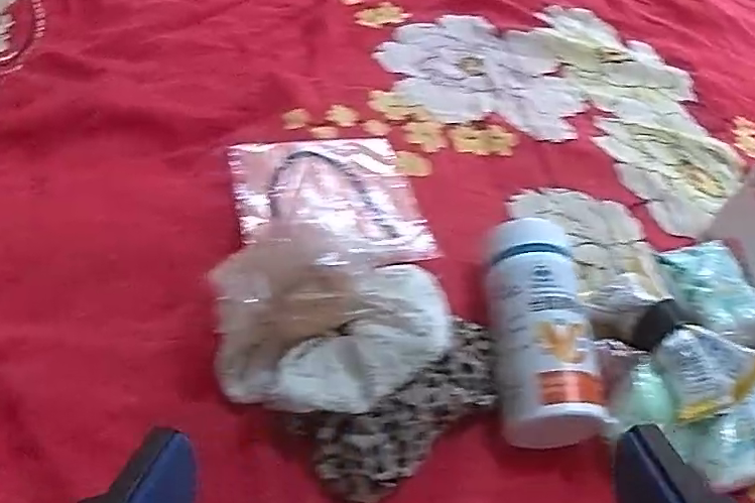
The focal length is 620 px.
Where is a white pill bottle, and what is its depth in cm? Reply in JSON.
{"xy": [542, 339], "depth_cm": 27.6}
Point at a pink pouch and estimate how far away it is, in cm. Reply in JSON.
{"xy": [331, 203], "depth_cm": 32.1}
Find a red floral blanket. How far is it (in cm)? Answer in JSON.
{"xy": [215, 46], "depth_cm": 41.2}
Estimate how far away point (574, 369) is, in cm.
26.8
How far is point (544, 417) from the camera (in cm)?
25.9
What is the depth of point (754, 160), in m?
0.480
